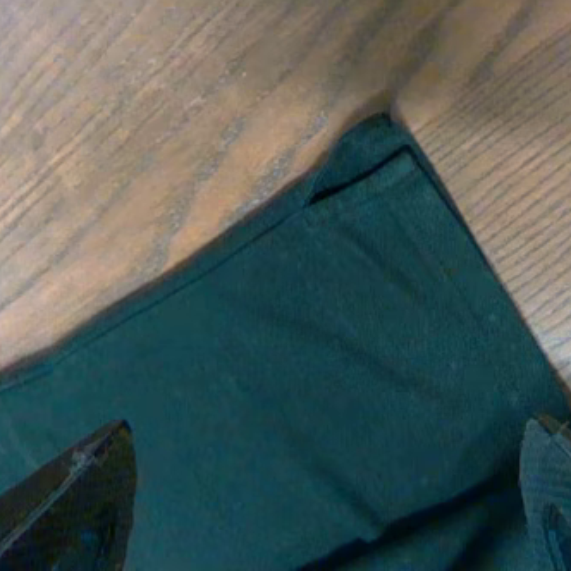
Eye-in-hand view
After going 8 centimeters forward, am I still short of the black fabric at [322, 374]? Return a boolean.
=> true
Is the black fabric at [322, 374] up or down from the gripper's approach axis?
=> down
